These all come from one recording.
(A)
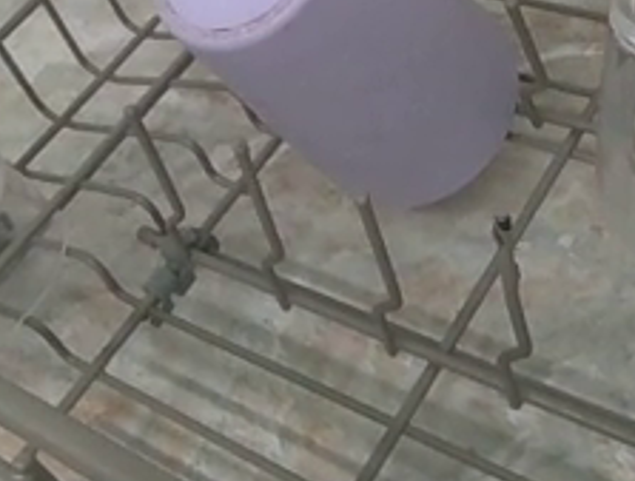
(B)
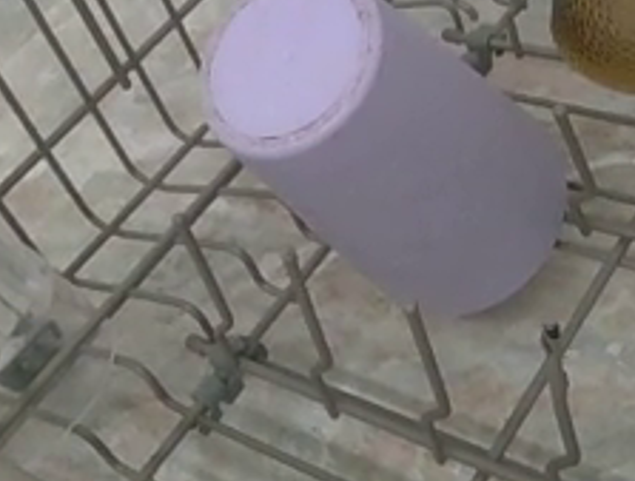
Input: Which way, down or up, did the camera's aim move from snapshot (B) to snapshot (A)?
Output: down
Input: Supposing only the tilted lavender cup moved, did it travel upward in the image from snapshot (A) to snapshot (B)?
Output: no
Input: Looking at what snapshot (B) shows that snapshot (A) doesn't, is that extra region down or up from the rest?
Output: up
